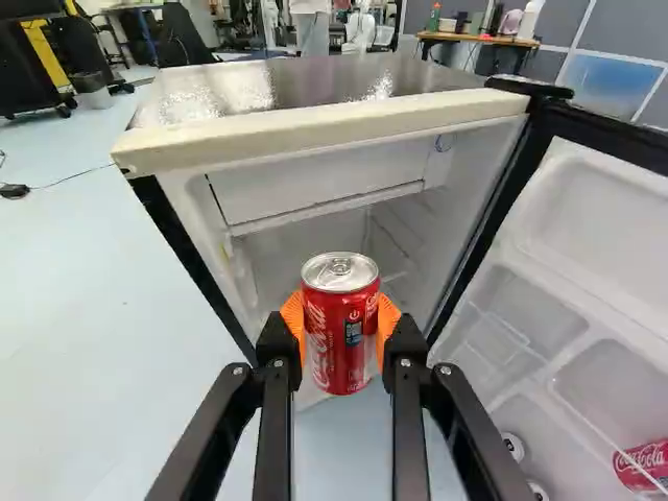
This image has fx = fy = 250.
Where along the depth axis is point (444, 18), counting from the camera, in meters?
2.501 m
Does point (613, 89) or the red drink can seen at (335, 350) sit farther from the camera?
Point (613, 89)
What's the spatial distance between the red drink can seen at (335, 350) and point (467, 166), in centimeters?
38.5 cm
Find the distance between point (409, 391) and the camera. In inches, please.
4.4 in
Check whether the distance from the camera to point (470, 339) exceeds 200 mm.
Yes
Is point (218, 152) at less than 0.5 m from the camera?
Yes
